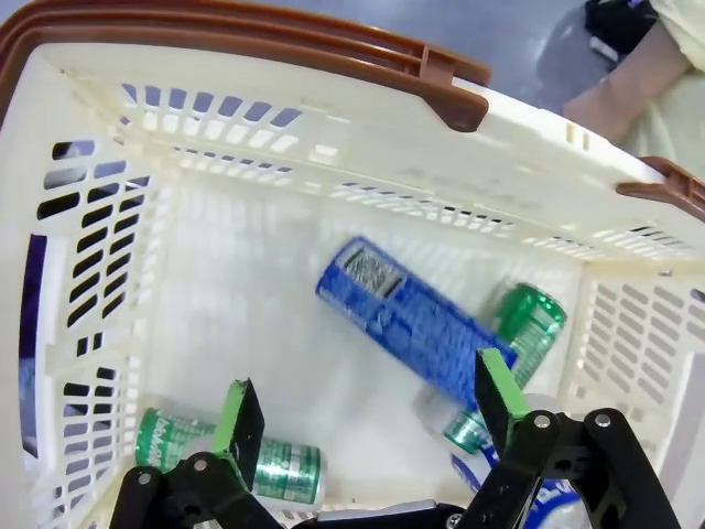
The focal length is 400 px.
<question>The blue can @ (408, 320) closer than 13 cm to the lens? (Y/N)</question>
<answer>N</answer>
